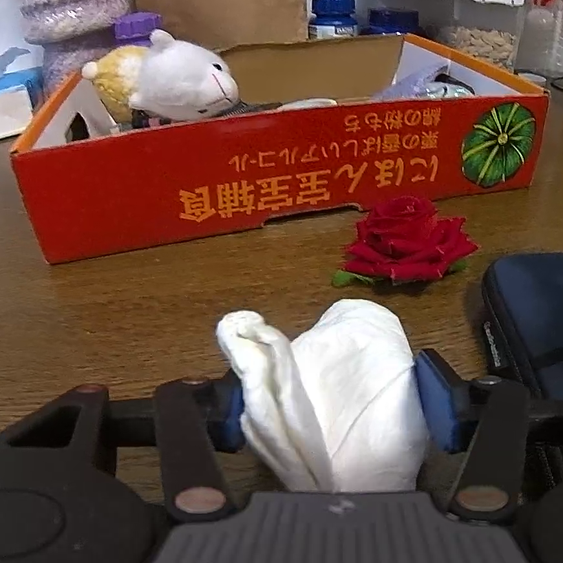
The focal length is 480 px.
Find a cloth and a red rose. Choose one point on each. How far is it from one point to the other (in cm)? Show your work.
Cloth: pixel (333, 417), depth ≈ 12.0 cm
Red rose: pixel (402, 242), depth ≈ 21.6 cm
Difference across the image ≈ 5.4 cm
Depth difference = 21.6 − 12.0 = 9.6 cm
Straight-line distance = √(difference across the image² + depth difference²) = √(5.4² + 9.6²) = 11.0 cm
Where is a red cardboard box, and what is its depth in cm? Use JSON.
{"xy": [107, 192], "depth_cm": 23.2}
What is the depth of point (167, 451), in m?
0.071
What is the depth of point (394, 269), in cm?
21.2
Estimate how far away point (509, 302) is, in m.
0.186
